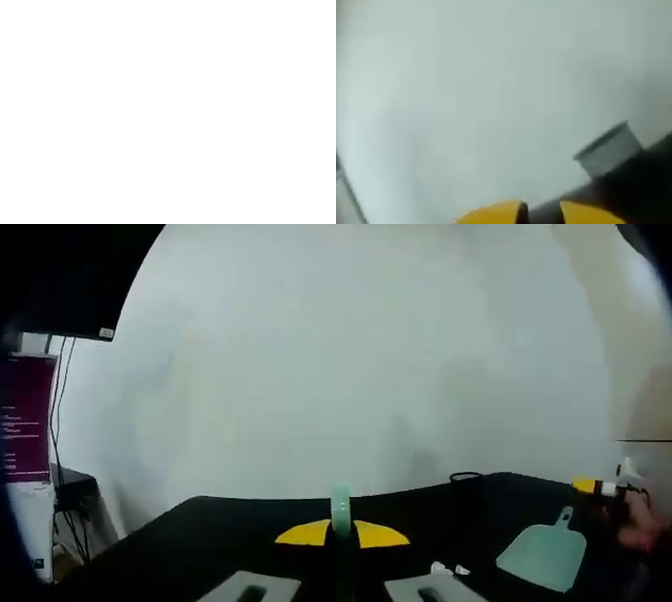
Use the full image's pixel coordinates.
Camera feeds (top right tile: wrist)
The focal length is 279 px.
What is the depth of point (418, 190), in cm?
122.2
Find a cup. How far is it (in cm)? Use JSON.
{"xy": [608, 147], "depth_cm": 32.5}
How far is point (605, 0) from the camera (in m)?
0.589
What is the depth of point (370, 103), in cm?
139.1
